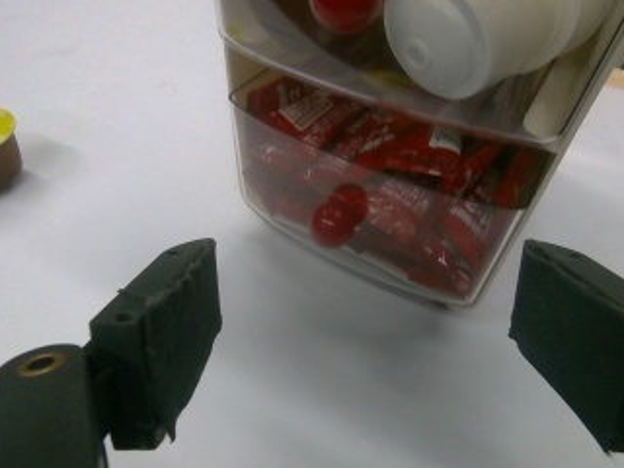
- I'd like the distance from the camera to the surface at (441, 65).
A) 11.0 cm B) 5.1 cm C) 7.5 cm D) 16.2 cm
- A) 11.0 cm
- I'd like the distance from the camera to the surface at (521, 80).
A) 5.9 cm B) 22.1 cm C) 42.7 cm D) 11.4 cm
- D) 11.4 cm
- I'd like the distance from the camera to the surface at (507, 211).
A) 6.7 cm B) 29.6 cm C) 14.1 cm
- C) 14.1 cm
